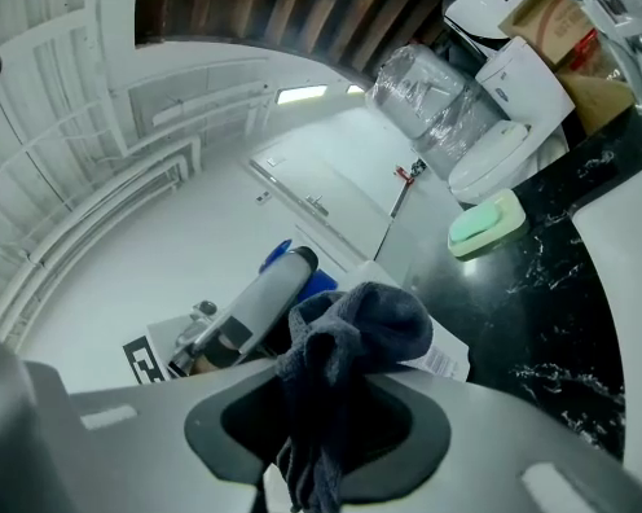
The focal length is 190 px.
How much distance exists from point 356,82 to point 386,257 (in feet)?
6.589

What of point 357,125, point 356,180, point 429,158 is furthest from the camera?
point 357,125

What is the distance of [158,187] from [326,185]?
195.9 cm

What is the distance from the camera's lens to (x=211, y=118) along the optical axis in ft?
5.613

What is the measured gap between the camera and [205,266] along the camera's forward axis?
1.608 m

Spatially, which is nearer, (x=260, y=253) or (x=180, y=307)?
(x=180, y=307)

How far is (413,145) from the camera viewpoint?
1051 millimetres

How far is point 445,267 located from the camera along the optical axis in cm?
28.5

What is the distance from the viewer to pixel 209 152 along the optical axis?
2.030m

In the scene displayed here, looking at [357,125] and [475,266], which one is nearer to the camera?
[475,266]

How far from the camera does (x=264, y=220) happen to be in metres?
2.004

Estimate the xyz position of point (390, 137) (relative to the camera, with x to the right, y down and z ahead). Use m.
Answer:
(1.568, -2.702, 3.913)

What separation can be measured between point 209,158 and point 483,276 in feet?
8.679

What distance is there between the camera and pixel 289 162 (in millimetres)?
2447

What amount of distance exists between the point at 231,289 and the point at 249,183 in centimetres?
122.6

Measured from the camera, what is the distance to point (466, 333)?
0.569 feet

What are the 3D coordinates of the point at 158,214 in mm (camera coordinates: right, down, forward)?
(-1578, -406, 1569)
